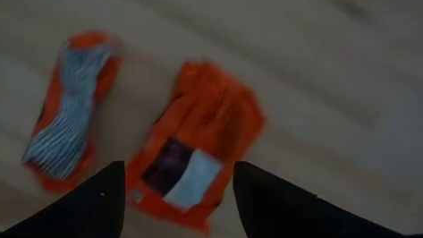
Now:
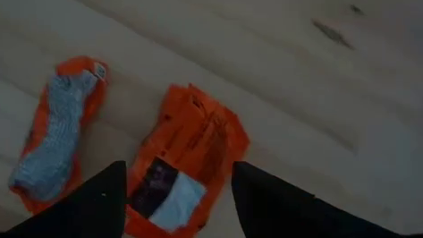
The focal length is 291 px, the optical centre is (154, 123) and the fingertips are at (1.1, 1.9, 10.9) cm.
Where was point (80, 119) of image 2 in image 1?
[92, 95]
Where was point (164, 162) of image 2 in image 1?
[177, 140]
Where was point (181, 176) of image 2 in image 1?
[196, 154]
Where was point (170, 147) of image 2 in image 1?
[183, 125]
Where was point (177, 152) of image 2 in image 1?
[191, 130]
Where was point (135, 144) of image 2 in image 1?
[148, 121]
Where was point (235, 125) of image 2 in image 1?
[250, 102]
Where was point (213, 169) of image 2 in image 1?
[228, 146]
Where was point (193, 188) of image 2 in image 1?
[208, 166]
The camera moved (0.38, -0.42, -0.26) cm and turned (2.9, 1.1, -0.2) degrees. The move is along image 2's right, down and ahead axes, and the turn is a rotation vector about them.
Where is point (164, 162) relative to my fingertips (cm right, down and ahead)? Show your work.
In image 1: (177, 140)
Lens distortion: small
Corrected for the turn = (177, 140) rotated by (-2.9, -1.1, 0.2) degrees = (171, 155)
Disparity in x = 171 − 164 = 7 px, too small to triangulate
Depth ≈ 13.4 cm
Right of the camera = (x − centre x) × depth / focal length = (164 − 154) × 13.4 / 291 = 0.5 cm
Down from the camera = (y − centre y) × depth / focal length = (162 − 123) × 13.4 / 291 = 1.8 cm
From the fingertips = (right, down, depth) − fingertips = (0.5, 1.8, 13.4) − (1.1, 1.9, 10.9) = (-0.6, -0.1, 2.5) cm
Would closing now pinch that exact spot? no
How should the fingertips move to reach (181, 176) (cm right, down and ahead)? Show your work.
In image 1: (196, 154)
Lens distortion: small
Corrected for the turn = (196, 154) rotated by (-2.9, -1.1, 0.2) degrees = (190, 169)
Disparity in x = 190 − 181 = 9 px, too small to triangulate
Depth ≈ 13.4 cm
Right of the camera = (x − centre x) × depth / focal length = (181 − 154) × 13.4 / 291 = 1.2 cm
Down from the camera = (y − centre y) × depth / focal length = (176 − 123) × 13.4 / 291 = 2.4 cm
From the fingertips = (right, down, depth) − fingertips = (1.2, 2.4, 13.4) − (1.1, 1.9, 10.9) = (0.1, 0.5, 2.5) cm
Would closing now pinch that exact spot? no
